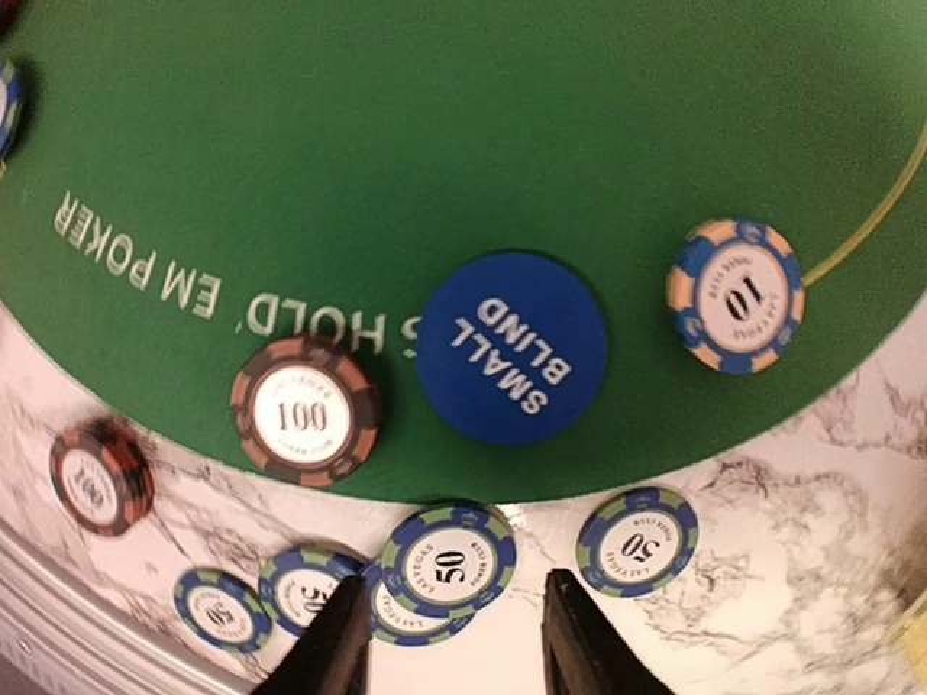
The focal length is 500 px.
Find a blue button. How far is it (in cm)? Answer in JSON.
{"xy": [513, 340], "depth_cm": 12.3}
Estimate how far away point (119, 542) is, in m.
0.15
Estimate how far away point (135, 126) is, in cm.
11.9
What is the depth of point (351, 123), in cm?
11.8
